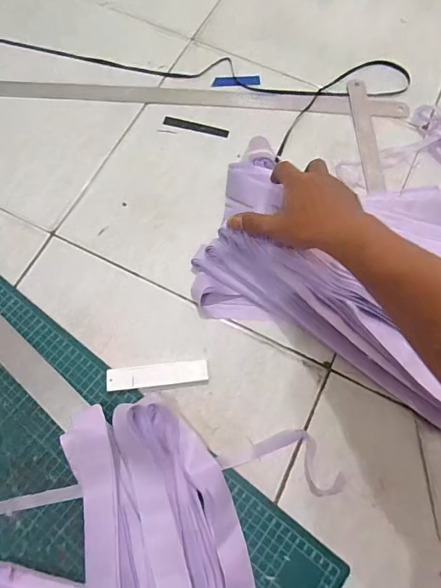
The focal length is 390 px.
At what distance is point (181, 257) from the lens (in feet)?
1.678

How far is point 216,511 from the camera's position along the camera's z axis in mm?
408

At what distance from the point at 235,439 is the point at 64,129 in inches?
20.29

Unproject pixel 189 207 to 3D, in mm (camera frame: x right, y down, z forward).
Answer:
(-42, -118, 532)

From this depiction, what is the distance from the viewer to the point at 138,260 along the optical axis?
0.515 m

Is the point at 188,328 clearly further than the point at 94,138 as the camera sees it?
No

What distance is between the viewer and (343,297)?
0.459 metres

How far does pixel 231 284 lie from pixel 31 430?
28.6cm

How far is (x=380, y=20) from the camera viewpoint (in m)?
0.638

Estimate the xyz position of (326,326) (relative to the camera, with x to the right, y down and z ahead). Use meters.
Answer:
(0.126, 0.038, 0.463)

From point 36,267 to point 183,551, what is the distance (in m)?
0.376

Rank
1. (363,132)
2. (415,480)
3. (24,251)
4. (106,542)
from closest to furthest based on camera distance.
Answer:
(106,542)
(415,480)
(24,251)
(363,132)

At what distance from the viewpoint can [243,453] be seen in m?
0.437

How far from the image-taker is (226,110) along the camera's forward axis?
0.588 m

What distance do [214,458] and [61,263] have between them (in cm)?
31.0

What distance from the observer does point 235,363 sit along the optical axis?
0.469 metres

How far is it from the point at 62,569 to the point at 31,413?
0.162 meters

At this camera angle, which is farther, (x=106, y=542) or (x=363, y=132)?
(x=363, y=132)

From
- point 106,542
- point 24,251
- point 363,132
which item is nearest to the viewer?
point 106,542

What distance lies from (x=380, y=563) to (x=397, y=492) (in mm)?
72

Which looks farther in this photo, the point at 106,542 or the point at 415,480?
the point at 415,480

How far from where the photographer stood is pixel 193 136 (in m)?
0.571

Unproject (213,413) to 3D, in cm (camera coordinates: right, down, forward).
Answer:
(-0.8, 13.7, 45.0)
